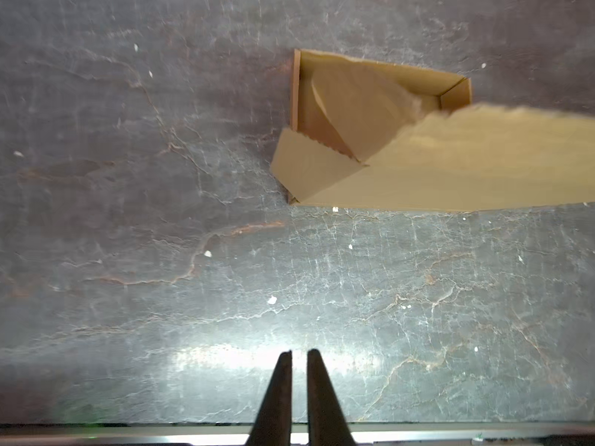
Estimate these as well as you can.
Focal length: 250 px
Seen from the camera, the spot at pixel (x=479, y=422) lies at a depth of 11.7 in.
The camera sees the spot at pixel (x=433, y=22) at a depth of 13.0 in.
Of the spot at pixel (x=440, y=43) and the spot at pixel (x=93, y=120), the one in front from the camera's view is the spot at pixel (x=93, y=120).
